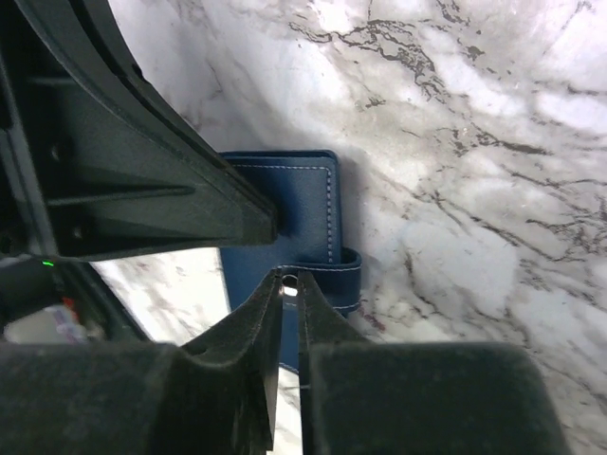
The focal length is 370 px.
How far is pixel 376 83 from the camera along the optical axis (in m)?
0.13

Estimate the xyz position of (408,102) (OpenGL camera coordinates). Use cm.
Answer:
(3.5, 4.4, -12.9)

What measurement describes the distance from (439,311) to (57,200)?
147 mm

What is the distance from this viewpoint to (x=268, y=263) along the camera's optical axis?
0.17 meters

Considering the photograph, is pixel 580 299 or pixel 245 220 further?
pixel 245 220

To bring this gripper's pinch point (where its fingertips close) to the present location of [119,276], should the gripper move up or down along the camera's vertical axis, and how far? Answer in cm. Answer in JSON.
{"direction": "down", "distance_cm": 2.3}

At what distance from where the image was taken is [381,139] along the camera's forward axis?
0.14 metres

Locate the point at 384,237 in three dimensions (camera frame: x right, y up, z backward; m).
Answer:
(0.032, -0.003, -0.152)

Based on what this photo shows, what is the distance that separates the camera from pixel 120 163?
0.442 ft

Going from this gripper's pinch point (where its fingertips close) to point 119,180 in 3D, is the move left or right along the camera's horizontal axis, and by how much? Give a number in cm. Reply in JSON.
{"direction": "left", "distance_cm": 6.4}

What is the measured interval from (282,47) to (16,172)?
10.7cm

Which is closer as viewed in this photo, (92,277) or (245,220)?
(245,220)

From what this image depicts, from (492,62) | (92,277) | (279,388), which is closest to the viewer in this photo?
(279,388)

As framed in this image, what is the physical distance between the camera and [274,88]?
16.2cm

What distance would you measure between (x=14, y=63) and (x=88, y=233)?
0.201 ft

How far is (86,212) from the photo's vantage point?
0.14 metres

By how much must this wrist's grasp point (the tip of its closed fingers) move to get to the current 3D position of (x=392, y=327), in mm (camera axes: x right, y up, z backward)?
(44, -24, -16)

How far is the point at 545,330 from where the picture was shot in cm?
12.5

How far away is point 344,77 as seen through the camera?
0.14 m

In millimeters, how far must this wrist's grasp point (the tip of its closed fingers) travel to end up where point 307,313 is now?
52

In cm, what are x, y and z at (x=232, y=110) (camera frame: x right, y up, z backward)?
(-3.6, 5.9, -18.2)

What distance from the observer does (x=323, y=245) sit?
6.02 inches

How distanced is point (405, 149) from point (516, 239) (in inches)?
1.90

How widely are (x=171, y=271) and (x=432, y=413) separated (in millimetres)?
269

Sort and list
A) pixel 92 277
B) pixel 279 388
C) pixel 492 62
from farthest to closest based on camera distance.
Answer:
pixel 92 277, pixel 492 62, pixel 279 388

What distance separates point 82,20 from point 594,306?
7.56 inches

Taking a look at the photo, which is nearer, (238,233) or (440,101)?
(440,101)
